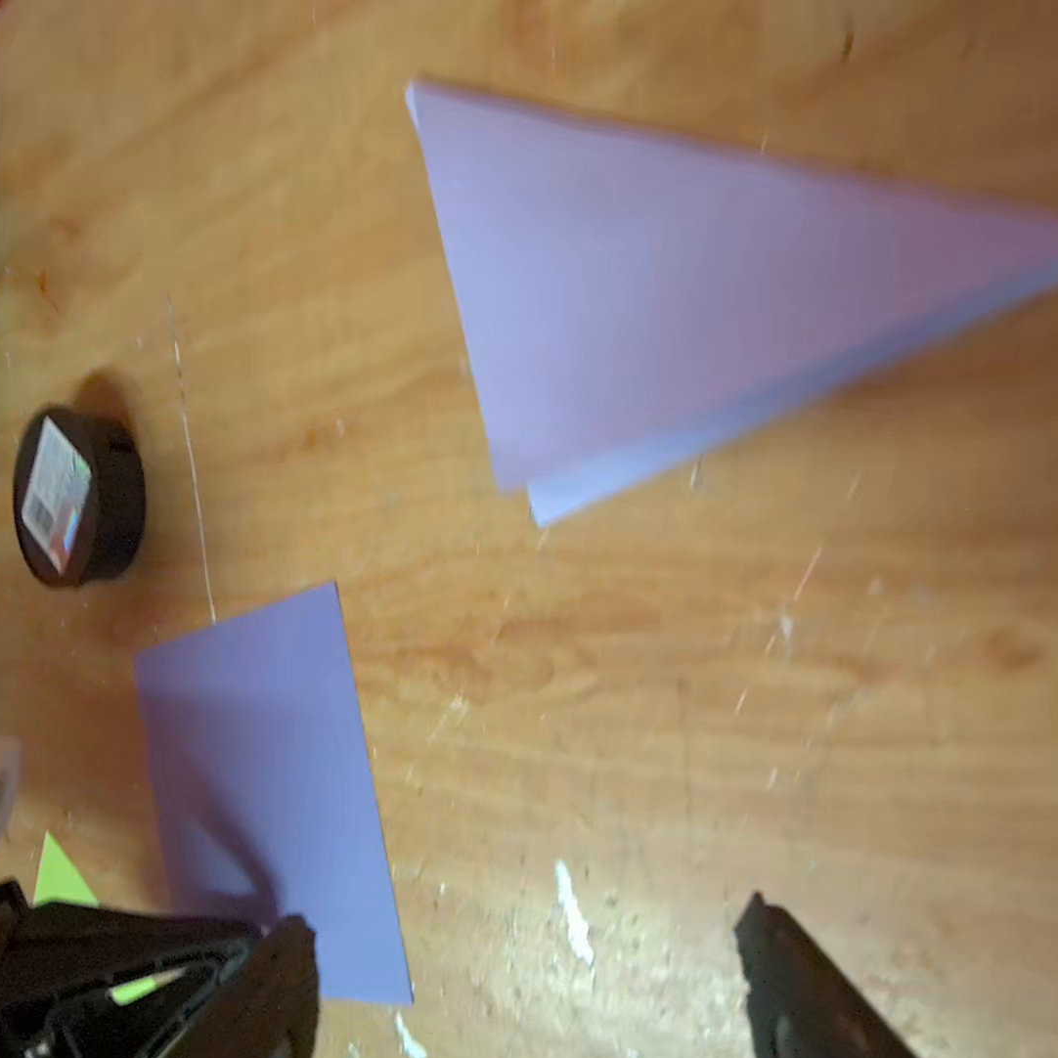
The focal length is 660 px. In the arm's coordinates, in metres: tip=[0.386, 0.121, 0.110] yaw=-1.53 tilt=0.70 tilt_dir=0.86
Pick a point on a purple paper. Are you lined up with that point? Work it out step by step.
Purple paper: pixel (273, 845)
Spot straight below the gripper: (723, 773)
Gap right in the image ≈ -0.186 m
Gap up in the image ≈ -0.057 m
Image right, in the arm's axes = (cos(yaw), sin(yaw)) = (cos(-1.53), sin(-1.53)) = (0.041, -0.999)
Image up, in the arm's axes = (-sin(yaw), cos(yaw)) = (0.999, 0.041)
Move = gap right × image right + gap up × image up = -0.186 × (0.041, -0.999) + (-0.057) × (0.999, 0.041) = (-0.065, 0.183) m
Target = tip + move = (0.386, 0.121) + (-0.065, 0.183) = (0.321, 0.304) m
Distance to move = √((-0.065)² + 0.183²) = 0.194 m
Lined up (within 0.02 m)? 0.194 ≥ 0.02, so no
